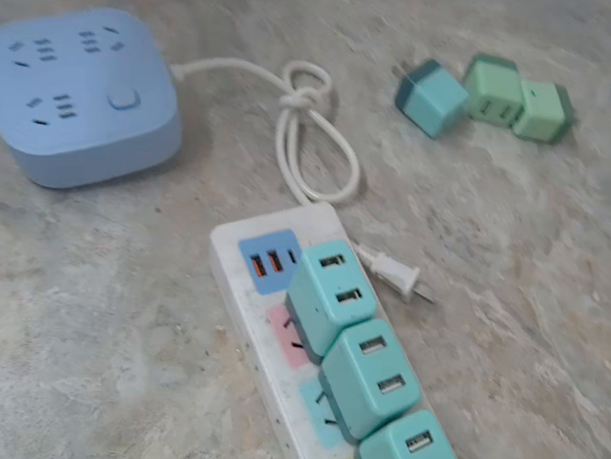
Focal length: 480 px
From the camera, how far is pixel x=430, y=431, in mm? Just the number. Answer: 200
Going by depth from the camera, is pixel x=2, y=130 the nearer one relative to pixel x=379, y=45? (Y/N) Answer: Y
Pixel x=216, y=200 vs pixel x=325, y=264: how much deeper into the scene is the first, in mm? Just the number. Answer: 99
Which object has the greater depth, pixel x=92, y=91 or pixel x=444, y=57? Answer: pixel x=444, y=57
